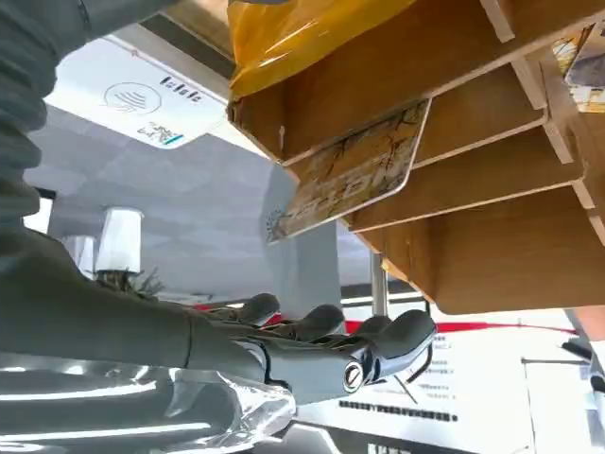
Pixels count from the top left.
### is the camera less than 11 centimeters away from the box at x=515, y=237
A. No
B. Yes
A

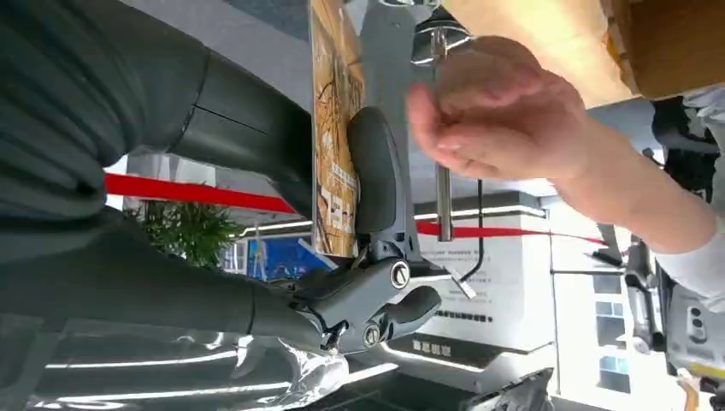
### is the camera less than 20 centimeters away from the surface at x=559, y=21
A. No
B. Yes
A

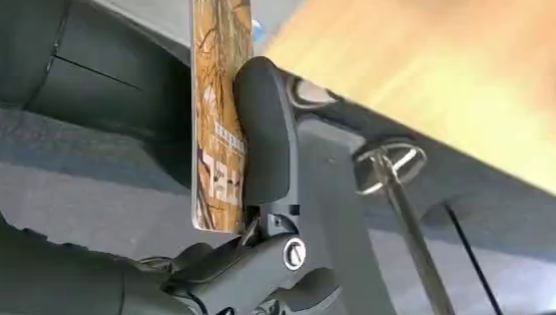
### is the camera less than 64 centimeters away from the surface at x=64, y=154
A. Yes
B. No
B

